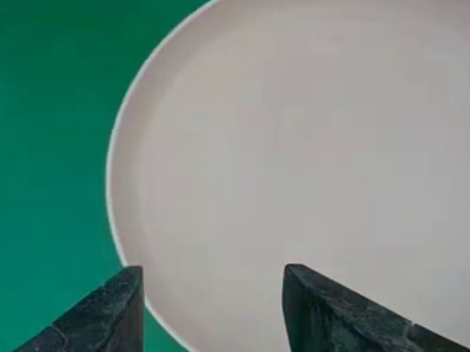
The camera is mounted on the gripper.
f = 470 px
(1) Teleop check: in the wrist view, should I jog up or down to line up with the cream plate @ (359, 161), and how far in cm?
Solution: Up: 0.1 cm.
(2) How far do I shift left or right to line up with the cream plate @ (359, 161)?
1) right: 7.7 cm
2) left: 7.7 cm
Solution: 1) right: 7.7 cm
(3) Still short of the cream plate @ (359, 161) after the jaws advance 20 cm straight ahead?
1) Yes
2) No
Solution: 2) No
